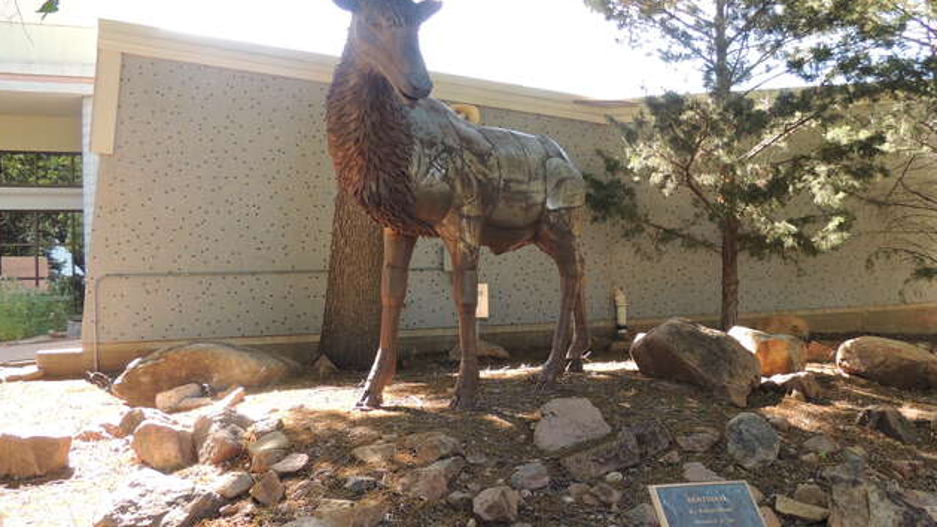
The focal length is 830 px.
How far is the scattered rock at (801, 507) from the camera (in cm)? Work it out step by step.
Endpoints: (774, 503), (828, 517)
Actual span ≈ 26.2 cm
Span in the image = √((828 - 774)² + (517 - 503)²) = 56 px
Depth = focal length · actual span / span in the image = 830 · 26.2 / 56 = 388.3 cm
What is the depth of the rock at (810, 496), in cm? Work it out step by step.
Endpoints: (791, 494), (828, 503)
Actual span ≈ 17.5 cm
Span in the image = √((828 - 791)² + (503 - 494)²) = 38 px
Depth = focal length · actual span / span in the image = 830 · 17.5 / 38 = 382.2 cm
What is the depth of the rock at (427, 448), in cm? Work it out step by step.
Endpoints: (401, 454), (457, 439)
Actual span ≈ 29.0 cm
Span in the image = √((457 - 401)² + (454 - 439)²) = 58 px
Depth = focal length · actual span / span in the image = 830 · 29.0 / 58 = 415.0 cm
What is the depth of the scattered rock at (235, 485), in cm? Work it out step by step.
Endpoints: (213, 485), (252, 485)
Actual span ≈ 18.6 cm
Span in the image = 252 - 213 = 39 px
Depth = focal length · actual span / span in the image = 830 · 18.6 / 39 = 395.8 cm
